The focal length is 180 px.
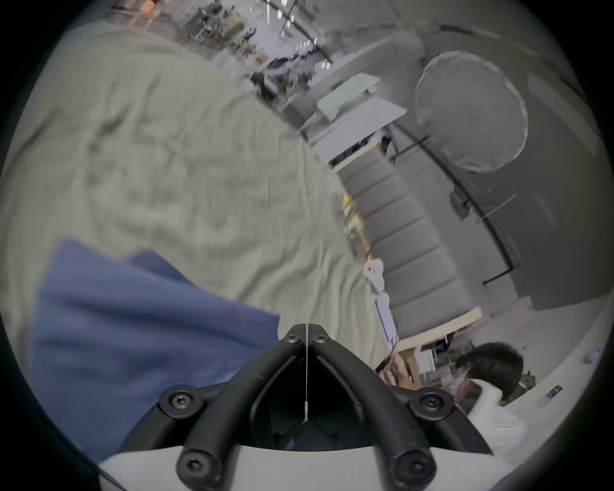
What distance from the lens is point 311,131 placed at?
3.552 meters

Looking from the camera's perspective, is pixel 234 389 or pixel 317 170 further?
pixel 317 170

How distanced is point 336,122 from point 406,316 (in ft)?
12.032

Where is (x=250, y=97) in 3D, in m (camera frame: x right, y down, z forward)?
(-0.250, -0.659, 0.601)

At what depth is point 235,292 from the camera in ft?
0.658

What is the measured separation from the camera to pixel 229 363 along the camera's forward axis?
151 millimetres

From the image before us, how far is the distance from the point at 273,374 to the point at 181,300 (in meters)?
0.127

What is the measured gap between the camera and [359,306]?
481 mm

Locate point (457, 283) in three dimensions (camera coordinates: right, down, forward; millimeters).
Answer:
(630, 157, 588)

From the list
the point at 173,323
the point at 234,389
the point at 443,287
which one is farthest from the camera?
the point at 443,287

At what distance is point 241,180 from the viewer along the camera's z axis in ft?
1.000

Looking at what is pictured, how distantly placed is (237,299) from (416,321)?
29.82 inches

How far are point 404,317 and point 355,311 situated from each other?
403 mm

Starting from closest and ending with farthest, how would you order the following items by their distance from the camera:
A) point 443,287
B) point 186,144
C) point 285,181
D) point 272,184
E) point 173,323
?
point 173,323 → point 186,144 → point 272,184 → point 285,181 → point 443,287

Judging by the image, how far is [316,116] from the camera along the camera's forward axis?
3.521 m

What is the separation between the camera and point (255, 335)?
0.637 ft

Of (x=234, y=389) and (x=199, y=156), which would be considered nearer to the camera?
(x=234, y=389)

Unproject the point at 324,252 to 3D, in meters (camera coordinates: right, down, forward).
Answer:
(0.044, 0.015, 0.455)

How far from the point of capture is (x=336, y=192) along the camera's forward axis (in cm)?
86.7

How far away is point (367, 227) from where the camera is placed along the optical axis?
0.917 metres

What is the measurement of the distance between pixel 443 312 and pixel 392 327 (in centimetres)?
24.5

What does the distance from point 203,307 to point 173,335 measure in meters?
0.042

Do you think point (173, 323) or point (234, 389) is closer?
point (234, 389)
